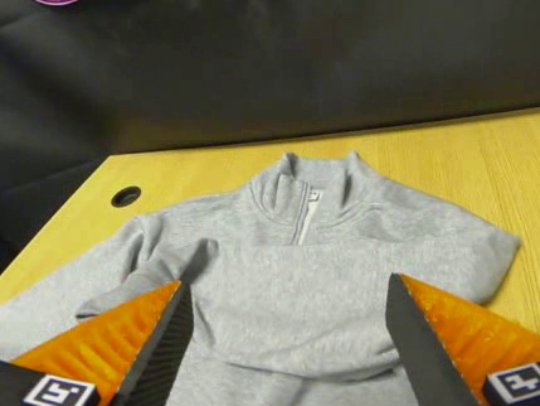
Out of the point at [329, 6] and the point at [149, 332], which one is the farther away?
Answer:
The point at [329, 6].
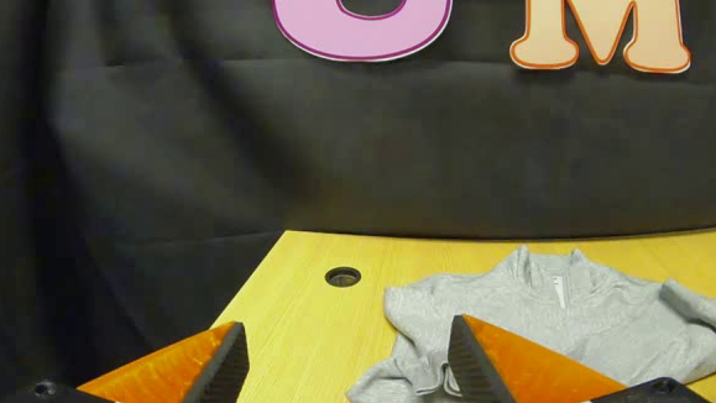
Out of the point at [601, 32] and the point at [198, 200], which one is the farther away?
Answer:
The point at [198, 200].
